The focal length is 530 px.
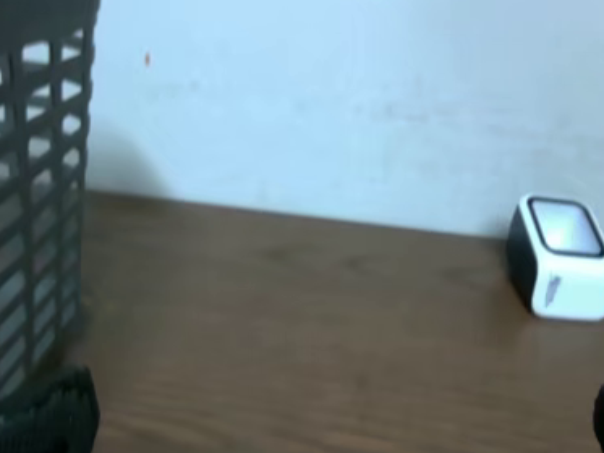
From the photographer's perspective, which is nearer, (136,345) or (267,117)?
(136,345)

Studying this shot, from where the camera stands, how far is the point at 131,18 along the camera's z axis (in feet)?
1.836

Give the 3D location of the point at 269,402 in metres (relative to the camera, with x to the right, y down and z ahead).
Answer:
(-0.023, 0.129, 0.392)

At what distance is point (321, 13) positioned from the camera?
0.540 meters

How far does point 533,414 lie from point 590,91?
0.364 meters

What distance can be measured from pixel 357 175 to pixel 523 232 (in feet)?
0.657

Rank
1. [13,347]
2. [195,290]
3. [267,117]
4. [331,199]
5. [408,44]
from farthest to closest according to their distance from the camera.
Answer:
1. [331,199]
2. [267,117]
3. [408,44]
4. [195,290]
5. [13,347]

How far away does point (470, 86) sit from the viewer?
1.846 feet

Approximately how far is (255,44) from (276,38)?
24 mm

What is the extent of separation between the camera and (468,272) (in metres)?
0.579

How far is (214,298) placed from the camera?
0.495 m

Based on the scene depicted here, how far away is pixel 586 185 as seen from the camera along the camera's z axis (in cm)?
60.9

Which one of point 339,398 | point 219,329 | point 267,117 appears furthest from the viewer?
point 267,117

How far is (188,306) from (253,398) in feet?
0.405

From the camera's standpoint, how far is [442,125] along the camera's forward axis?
23.05 inches

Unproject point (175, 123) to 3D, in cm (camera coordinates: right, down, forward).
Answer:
(-14.3, -11.8, 61.0)

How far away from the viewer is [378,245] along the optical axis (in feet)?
2.018

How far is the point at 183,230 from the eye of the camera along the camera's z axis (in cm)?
59.8

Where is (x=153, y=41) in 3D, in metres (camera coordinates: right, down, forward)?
(-0.158, -0.198, 0.568)

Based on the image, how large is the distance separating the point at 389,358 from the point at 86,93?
0.305 meters

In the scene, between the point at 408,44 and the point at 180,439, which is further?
the point at 408,44

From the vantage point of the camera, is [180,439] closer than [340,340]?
Yes

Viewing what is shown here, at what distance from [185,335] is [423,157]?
33.3cm
